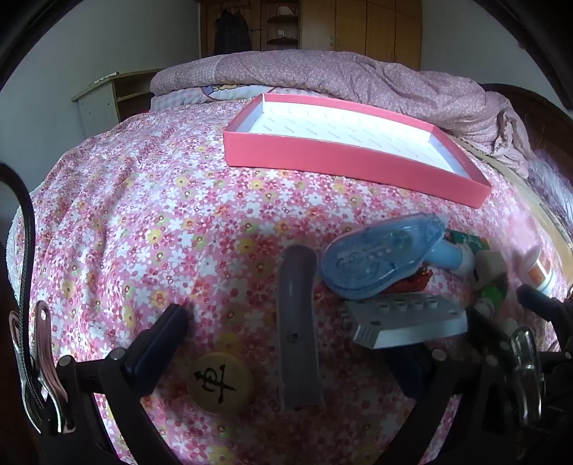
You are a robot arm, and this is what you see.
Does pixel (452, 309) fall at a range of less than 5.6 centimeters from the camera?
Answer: No.
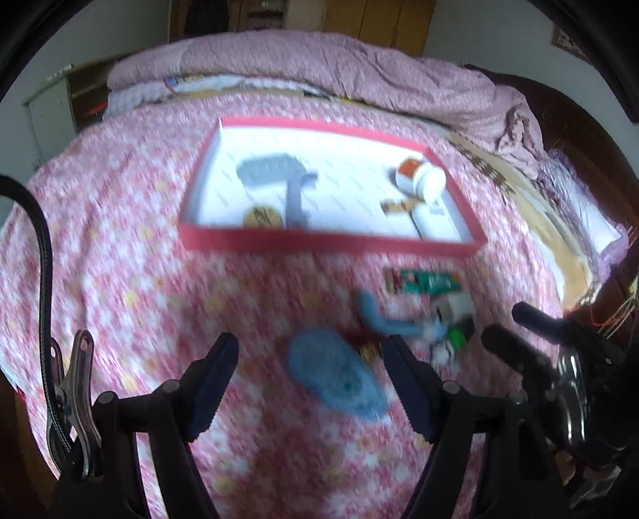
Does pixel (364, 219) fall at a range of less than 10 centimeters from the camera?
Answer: No.
